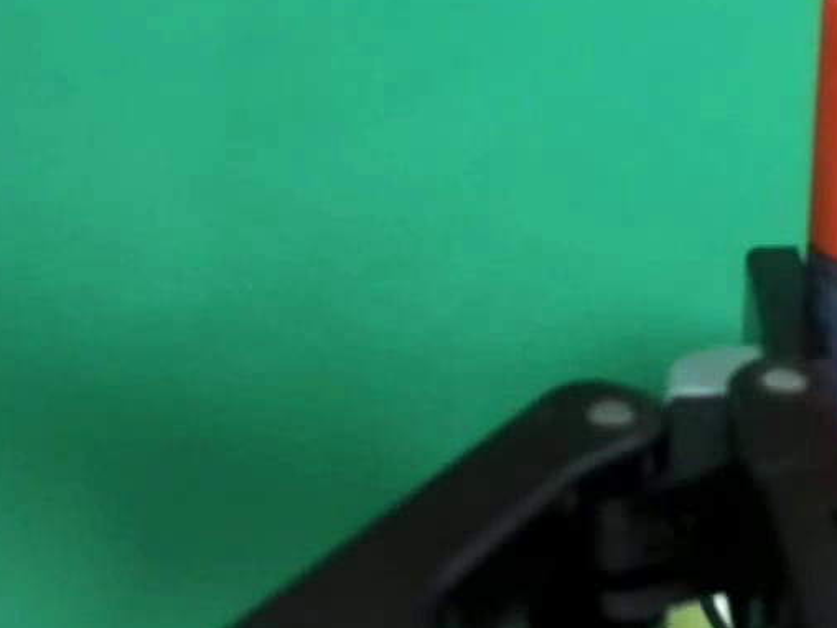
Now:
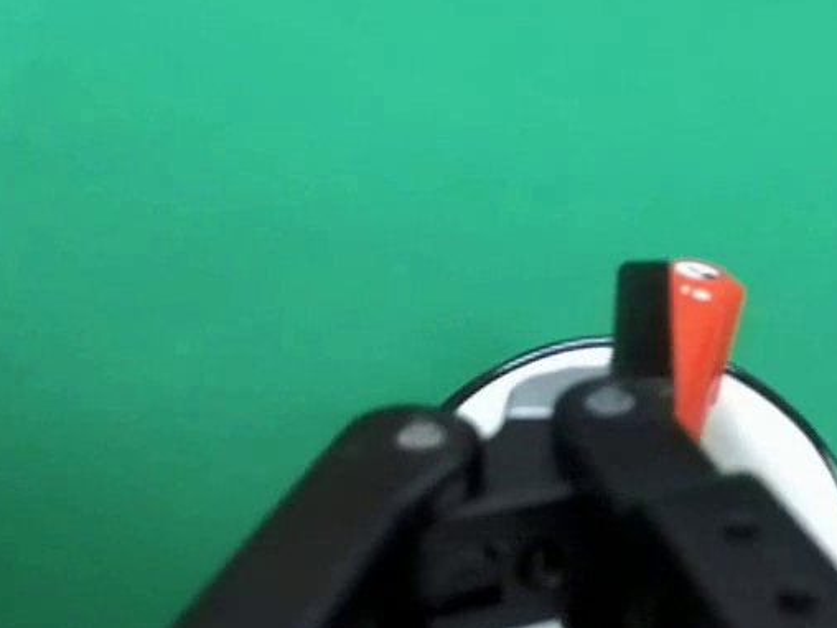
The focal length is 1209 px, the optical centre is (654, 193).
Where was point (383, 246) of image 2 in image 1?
[575, 195]
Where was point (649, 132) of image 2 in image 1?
[803, 72]
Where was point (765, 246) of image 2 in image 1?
out of view
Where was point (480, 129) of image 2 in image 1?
[648, 76]
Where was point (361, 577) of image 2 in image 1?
on the gripper
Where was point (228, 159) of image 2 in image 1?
[423, 117]
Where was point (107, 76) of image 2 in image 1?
[300, 40]
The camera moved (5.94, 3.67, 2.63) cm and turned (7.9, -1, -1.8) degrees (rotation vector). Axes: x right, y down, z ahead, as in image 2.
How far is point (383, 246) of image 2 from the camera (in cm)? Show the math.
In image 1: (575, 195)
Lens distortion: small
With the camera's turn undone = (575, 195) rotated by (-7.9, 1, 1.8) degrees = (593, 361)
Parallax in x = 593 - 383 = 210 px
Pixels from centre = 593 - 654 = -61 px
Depth = (focal length * move right - pixels from centre * move ahead) / parallax = (1209 * 5.94 - (-61) * 2.63) / 210 = (7181.46 - (-160.43)) / 210 = 7341.89 / 210 = 35.0 cm
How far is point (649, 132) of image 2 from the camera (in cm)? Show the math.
In image 1: (803, 72)
Lens distortion: small
With the camera's turn undone = (803, 72) rotated by (-7.9, 1, 1.8) degrees = (825, 244)
Parallax in x = 825 - 649 = 176 px
Pixels from centre = 825 - 654 = 171 px
Depth = (focal length * move right - pixels from centre * move ahead) / parallax = (1209 * 5.94 - 171 * 2.63) / 176 = (7181.46 - 449.73) / 176 = 6731.73 / 176 = 38.2 cm
